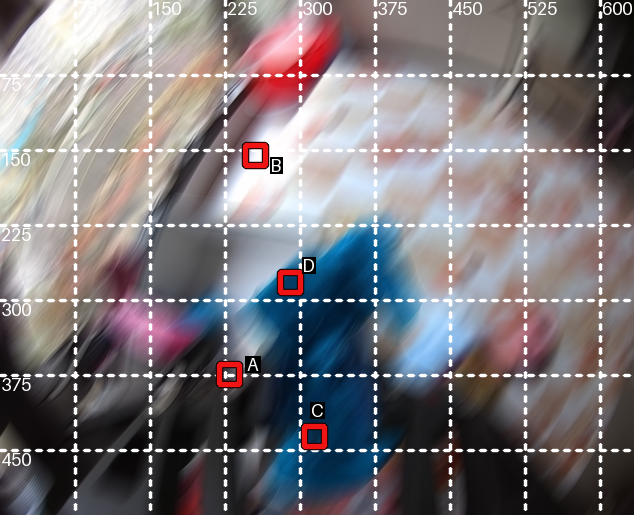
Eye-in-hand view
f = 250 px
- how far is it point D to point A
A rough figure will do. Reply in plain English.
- approx 252 millimetres
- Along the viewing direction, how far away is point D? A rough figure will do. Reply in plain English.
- It's 101 millimetres away.
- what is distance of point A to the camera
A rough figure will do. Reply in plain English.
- About 286 millimetres.
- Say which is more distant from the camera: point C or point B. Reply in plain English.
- Point B sits farther back.
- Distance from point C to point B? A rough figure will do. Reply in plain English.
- They're about 1175 millimetres apart.
